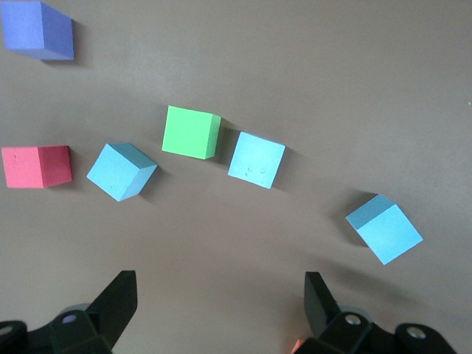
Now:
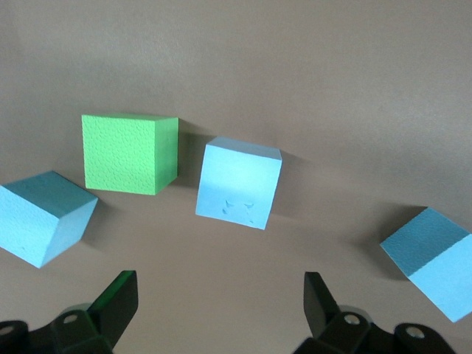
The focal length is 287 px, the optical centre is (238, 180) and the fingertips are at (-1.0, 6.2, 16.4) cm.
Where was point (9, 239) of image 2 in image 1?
[103, 179]
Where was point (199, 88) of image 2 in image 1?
[237, 100]
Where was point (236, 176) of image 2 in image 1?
[256, 152]
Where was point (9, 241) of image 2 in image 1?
[103, 181]
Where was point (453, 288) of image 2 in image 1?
[385, 241]
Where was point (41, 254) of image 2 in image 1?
[122, 192]
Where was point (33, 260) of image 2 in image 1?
[116, 196]
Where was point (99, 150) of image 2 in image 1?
[176, 127]
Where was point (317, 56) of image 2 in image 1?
[313, 88]
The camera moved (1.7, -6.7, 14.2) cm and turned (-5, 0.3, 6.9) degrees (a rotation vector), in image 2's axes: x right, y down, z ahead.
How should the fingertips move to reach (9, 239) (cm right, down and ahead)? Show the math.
Match in image 1: (103, 179)
Lens distortion: small
With the camera's turn undone = (103, 179) rotated by (5, -0.3, -6.9) degrees = (100, 170)
Shift in x = 100 - 9 = 91 px
Pixels from centre = 100 - 238 = -138 px
Depth = (focal length * move right - pixels from centre * move ahead) / shift = (287 * 1.7 - (-138) * 14.2) / 91 = (487.9 - (-1959.6)) / 91 = 2447.5 / 91 = 26.9 cm
Right of the camera ~ -21.7 cm
Down from the camera ~ 5.6 cm
Offset = (right, down, depth) - fingertips = (-21.7, 5.6, 26.9) - (-1.0, 6.2, 16.4) = (-20.7, -0.6, 10.5) cm
Between the fingers? no
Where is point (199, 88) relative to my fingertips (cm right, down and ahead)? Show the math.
Match in image 1: (237, 100)
Lens distortion: small
With the camera's turn undone = (237, 100) rotated by (5, -0.3, -6.9) degrees = (224, 73)
Shift in x = 224 - 199 = 25 px
Pixels from centre = 224 - 238 = -14 px
Depth = (focal length * move right - pixels from centre * move ahead) / shift = (287 * 1.7 - (-14) * 14.2) / 25 = (487.9 - (-198.8)) / 25 = 686.7 / 25 = 27.5 cm
Right of the camera = (x - centre x) * depth / focal length = (199 - 238) * 27.5 / 287 = -3.7 cm
Down from the camera = (y - centre y) * depth / focal length = (88 - 180) * 27.5 / 287 = -8.8 cm
Offset = (right, down, depth) - fingertips = (-3.7, -8.8, 27.5) - (-1.0, 6.2, 16.4) = (-2.7, -15.0, 11.1) cm
Between the fingers? no
